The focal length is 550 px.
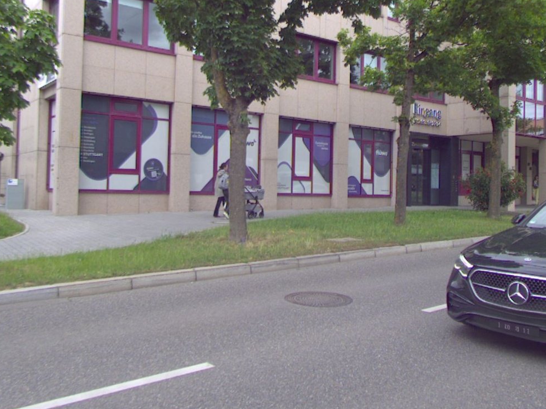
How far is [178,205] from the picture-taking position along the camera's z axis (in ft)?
60.4

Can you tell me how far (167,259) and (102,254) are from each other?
1.26 m

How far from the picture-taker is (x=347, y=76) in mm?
22941

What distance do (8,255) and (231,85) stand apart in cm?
518

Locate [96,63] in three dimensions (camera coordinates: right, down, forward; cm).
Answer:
(-545, -419, 1676)

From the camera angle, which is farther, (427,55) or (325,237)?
(427,55)

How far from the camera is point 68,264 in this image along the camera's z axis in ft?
26.4

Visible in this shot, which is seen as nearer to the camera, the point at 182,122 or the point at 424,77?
the point at 424,77

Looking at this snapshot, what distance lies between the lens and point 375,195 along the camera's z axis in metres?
24.6

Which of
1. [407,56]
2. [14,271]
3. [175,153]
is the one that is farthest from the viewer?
[175,153]

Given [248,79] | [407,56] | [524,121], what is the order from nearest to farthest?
[248,79] < [407,56] < [524,121]

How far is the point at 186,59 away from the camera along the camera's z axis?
18407 mm

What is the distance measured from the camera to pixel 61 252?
32.8 feet

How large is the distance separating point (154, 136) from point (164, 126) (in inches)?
20.1

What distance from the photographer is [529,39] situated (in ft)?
56.9

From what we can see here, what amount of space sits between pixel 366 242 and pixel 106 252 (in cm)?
491

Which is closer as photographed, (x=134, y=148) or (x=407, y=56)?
(x=407, y=56)

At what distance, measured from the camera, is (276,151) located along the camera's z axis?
2076 centimetres

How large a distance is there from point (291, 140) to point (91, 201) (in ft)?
27.0

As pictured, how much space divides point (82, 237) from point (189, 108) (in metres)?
7.54

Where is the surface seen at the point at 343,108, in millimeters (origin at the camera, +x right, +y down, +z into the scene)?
(2965, -3863, 22829)

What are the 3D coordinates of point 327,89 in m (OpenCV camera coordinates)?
(2.26, -4.56, 22.50)

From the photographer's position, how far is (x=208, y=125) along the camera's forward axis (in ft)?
63.9
